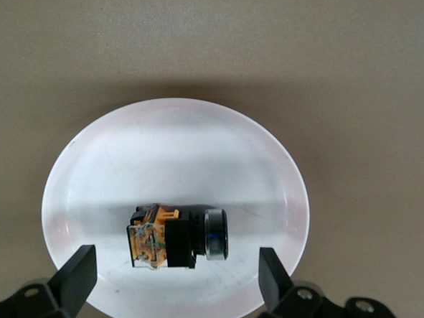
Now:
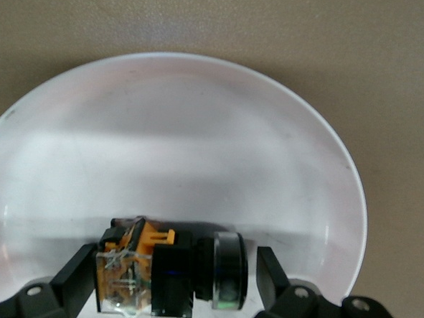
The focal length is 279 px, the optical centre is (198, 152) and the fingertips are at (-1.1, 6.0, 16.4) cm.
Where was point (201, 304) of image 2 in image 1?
[199, 258]
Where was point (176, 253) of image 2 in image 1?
[180, 223]
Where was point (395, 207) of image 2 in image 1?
[335, 183]
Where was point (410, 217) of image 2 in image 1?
[347, 189]
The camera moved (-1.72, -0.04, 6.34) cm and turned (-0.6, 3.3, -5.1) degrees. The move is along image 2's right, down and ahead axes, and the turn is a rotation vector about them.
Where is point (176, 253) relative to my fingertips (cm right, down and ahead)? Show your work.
Same point in image 1: (180, 223)
Lens distortion: small
With the camera's turn undone = (180, 223) rotated by (0.6, -3.3, 5.1) degrees = (158, 218)
Shift in y = 218 - 253 = -35 px
Pixels from centre = 218 - 152 = 66 px
Depth = (focal length * move down - pixels from centre * move ahead) / shift = (279 * (-0.04) - 66 * 6.34) / (-35) = (-11.16 - 418.44) / (-35) = -429.6 / (-35) = 12.3 cm
Right of the camera = (x - centre x) * depth / focal length = (176 - 198) * 12.3 / 279 = -1.0 cm
Down from the camera = (y - centre y) * depth / focal length = (253 - 152) * 12.3 / 279 = 4.5 cm
Offset = (right, down, depth) - fingertips = (-1.0, 4.5, 12.3) - (-1.1, 6.0, 16.4) = (0.1, -1.5, -4.1) cm
Between the fingers? no
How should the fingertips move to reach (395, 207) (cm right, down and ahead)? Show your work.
Same point in image 1: (335, 183)
Lens distortion: small
With the camera's turn undone = (335, 183) rotated by (0.6, -3.3, 5.1) degrees = (312, 190)
Shift in x = 312 - 395 = -83 px
Pixels from centre = 312 - 198 = 114 px
Depth = (focal length * move right - pixels from centre * move ahead) / shift = (279 * (-1.72) - 114 * 6.34) / (-83) = (-479.88 - 722.76) / (-83) = -1202.64 / (-83) = 14.5 cm
Right of the camera ~ 10.4 cm
Down from the camera ~ 2.9 cm
Offset = (right, down, depth) - fingertips = (10.4, 2.9, 14.5) - (-1.1, 6.0, 16.4) = (11.5, -3.1, -1.9) cm
Between the fingers? no
